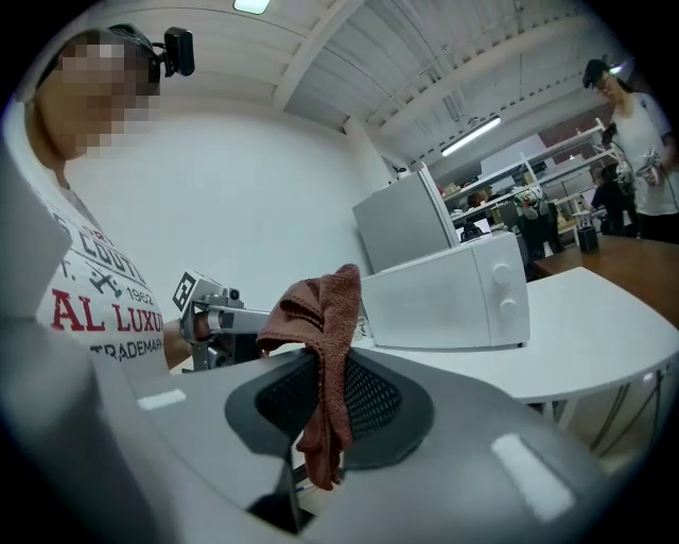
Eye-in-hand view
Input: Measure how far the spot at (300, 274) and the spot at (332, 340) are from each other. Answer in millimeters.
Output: 815 millimetres
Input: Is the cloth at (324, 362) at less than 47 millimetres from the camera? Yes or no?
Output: No
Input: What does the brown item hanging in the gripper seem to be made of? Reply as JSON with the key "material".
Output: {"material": "fabric"}
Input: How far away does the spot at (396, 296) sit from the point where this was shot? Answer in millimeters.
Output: 451 millimetres
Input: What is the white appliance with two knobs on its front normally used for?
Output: It is normally used for heating food.
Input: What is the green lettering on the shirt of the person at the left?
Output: The large lettering is red, not green.
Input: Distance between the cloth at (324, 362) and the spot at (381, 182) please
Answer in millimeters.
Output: 1794 millimetres
